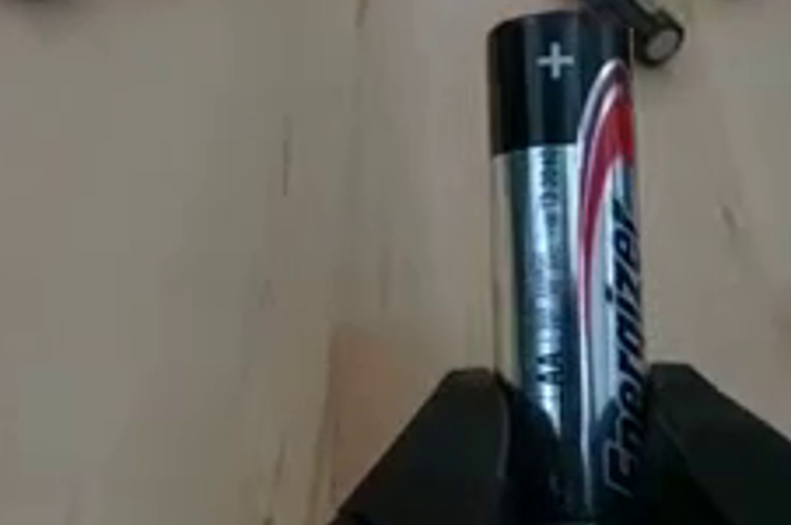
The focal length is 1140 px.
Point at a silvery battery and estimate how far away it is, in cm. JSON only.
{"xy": [561, 120], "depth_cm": 10.9}
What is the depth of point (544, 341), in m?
0.104
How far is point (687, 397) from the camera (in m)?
0.096
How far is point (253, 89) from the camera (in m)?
0.269
